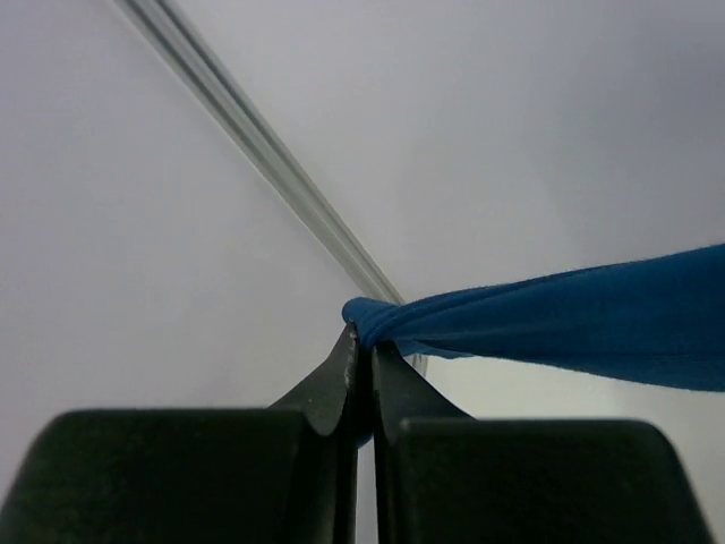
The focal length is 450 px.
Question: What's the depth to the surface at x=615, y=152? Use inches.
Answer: 17 in.

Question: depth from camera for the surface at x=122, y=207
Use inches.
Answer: 14 in.

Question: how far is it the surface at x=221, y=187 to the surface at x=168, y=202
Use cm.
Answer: 7 cm.

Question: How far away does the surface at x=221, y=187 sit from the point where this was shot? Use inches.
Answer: 18 in.

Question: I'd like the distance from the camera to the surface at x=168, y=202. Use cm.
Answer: 41 cm.

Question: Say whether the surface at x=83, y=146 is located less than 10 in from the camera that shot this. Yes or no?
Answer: No.

